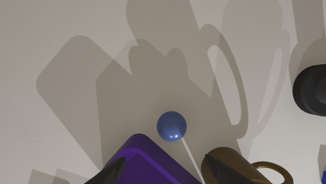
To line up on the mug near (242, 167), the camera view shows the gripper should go down.
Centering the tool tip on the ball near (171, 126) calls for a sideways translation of 0.4 in right.
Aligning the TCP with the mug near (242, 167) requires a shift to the right.
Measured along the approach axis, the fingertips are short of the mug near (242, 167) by 3.3 in.
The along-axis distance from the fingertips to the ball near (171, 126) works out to 4.1 in.
